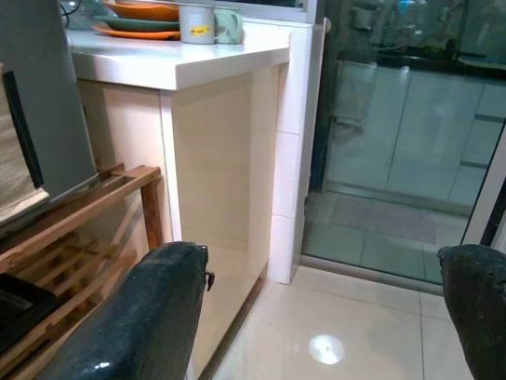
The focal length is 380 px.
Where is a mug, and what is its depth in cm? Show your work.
Position in the image: (228, 19)
Edges: (216, 26), (242, 26)
Span in pixels = 242 - 216 = 26 px
True span ~ 6.5 cm
Depth = focal length * true span / span in pixels = 380 * 6.5 / 26 = 95.0 cm
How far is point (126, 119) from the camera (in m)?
0.585
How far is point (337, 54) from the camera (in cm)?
112.1
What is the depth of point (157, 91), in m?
0.554
